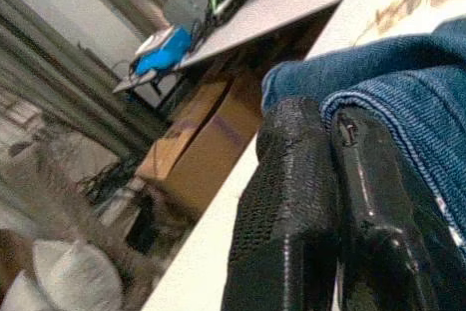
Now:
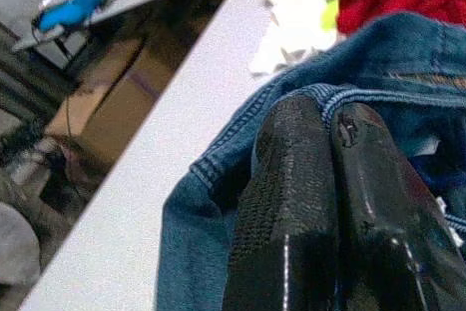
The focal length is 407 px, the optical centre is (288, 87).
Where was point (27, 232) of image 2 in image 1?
[112, 278]
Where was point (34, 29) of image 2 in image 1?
[131, 73]
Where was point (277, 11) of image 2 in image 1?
hidden
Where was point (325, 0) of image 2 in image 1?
hidden
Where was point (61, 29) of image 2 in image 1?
[154, 73]
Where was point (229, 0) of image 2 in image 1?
[315, 48]
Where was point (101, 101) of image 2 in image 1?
[186, 145]
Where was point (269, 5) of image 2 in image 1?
hidden
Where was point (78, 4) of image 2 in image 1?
[169, 49]
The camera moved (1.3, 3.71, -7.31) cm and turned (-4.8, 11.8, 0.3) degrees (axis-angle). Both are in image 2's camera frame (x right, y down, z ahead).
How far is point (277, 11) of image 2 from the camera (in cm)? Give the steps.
In image 1: hidden, so can't triangulate
Depth ≈ 56.1 cm
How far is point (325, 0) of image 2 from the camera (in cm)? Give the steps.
In image 1: hidden, so can't triangulate
Depth ≈ 51.9 cm
